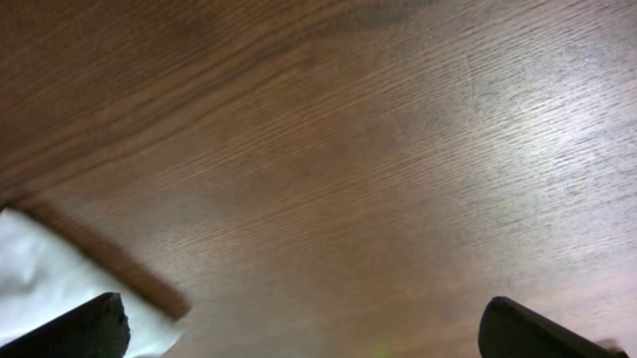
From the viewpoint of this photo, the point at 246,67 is 0.184 metres away.
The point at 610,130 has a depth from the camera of 0.204 metres.
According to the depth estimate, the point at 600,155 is 0.212 metres from the camera.
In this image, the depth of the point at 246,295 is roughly 0.277 metres.
